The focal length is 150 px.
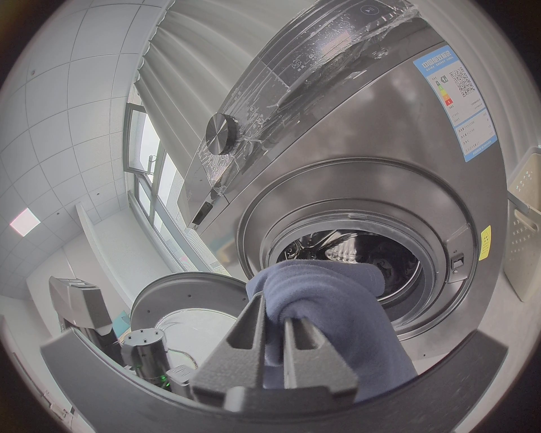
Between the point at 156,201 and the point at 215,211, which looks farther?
the point at 156,201

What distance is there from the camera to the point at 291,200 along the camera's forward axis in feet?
0.667

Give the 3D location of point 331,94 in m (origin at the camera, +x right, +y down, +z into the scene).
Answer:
(0.059, -0.119, 0.111)

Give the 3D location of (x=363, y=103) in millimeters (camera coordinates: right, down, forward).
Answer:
(88, -107, 102)

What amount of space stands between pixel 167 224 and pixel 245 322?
296.7 centimetres

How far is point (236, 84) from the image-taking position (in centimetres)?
15.2

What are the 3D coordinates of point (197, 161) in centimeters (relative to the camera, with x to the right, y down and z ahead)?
(-13.9, -10.4, 25.1)

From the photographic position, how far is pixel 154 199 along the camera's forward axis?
2289 mm

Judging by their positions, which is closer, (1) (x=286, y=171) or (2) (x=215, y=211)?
(1) (x=286, y=171)

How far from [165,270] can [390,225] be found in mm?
4255

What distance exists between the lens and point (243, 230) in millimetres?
280

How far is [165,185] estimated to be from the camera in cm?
198.4

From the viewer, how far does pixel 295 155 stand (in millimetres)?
162

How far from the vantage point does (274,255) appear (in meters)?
0.267

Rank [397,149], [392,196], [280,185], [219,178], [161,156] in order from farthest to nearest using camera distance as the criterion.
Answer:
[161,156] → [219,178] → [280,185] → [392,196] → [397,149]

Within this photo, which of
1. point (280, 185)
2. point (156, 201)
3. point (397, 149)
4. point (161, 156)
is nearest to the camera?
point (397, 149)

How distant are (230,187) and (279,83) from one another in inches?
6.48

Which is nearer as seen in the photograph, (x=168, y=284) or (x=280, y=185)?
(x=280, y=185)

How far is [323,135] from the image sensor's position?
0.448 feet

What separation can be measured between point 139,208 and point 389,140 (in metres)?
4.301

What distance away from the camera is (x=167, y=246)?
3.076 m

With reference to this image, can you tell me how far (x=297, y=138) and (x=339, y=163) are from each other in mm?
53

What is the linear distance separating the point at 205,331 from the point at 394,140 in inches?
17.93
